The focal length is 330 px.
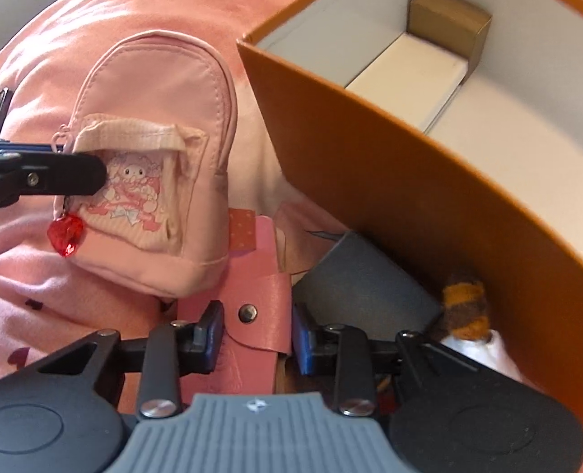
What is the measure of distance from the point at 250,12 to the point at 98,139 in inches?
8.56

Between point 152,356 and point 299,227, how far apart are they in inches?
6.01

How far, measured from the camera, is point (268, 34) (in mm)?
134

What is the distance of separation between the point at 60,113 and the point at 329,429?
0.212m

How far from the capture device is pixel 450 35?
204 mm

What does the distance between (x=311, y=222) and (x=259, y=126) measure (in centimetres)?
7.7

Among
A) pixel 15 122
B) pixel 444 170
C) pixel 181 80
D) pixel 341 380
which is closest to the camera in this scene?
pixel 341 380

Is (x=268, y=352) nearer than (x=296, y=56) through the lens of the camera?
Yes

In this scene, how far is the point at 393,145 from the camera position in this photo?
0.355ft

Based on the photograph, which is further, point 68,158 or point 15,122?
point 15,122

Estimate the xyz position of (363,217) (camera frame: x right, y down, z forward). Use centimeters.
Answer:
(3.9, -1.0, 17.9)

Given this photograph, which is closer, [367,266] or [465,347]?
[465,347]

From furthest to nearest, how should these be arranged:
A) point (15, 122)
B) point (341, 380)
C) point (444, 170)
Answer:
point (15, 122), point (444, 170), point (341, 380)

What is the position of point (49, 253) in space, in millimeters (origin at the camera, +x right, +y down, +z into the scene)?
(-130, 10, 149)

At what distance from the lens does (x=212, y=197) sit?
0.444 ft

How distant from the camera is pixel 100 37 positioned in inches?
6.83

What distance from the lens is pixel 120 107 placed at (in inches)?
5.05

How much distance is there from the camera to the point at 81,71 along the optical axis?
169 millimetres

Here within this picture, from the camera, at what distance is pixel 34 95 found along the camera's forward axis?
0.532ft

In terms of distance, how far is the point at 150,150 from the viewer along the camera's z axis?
0.126 metres

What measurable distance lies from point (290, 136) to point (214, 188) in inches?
2.09

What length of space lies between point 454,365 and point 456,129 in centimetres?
20.5

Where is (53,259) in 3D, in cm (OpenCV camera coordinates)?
(-12.6, 1.3, 14.8)
